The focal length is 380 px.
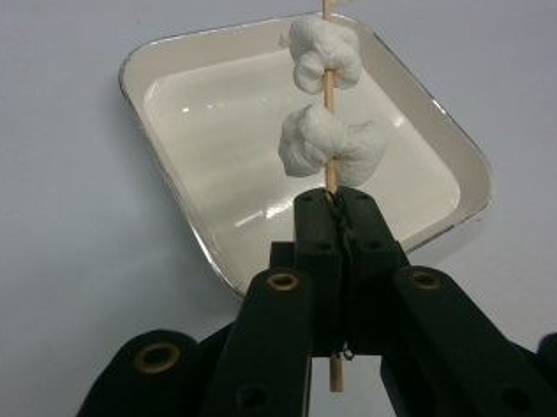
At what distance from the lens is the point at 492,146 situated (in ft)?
0.750

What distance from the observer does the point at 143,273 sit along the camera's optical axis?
6.06 inches

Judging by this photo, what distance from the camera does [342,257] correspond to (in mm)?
82

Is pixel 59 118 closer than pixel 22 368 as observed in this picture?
No

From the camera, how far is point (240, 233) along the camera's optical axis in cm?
16.8

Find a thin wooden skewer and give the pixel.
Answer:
[326,83]

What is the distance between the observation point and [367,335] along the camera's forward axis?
80 millimetres

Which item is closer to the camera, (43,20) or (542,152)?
(43,20)

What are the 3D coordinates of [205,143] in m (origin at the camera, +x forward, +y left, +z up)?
(0.189, 0.036, 0.032)

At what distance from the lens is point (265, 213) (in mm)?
175

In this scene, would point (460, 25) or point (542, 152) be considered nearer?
point (542, 152)

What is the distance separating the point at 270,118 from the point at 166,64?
2.38 inches

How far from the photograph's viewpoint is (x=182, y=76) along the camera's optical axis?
0.207 metres

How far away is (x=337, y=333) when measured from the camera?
0.082 m

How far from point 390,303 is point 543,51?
32.6cm

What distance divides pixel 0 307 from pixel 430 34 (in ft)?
0.987

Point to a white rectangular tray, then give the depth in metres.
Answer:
(226, 194), 0.177 metres

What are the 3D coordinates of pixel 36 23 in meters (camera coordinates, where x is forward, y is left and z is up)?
(0.211, 0.131, 0.100)

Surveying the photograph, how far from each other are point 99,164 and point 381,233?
0.457 ft
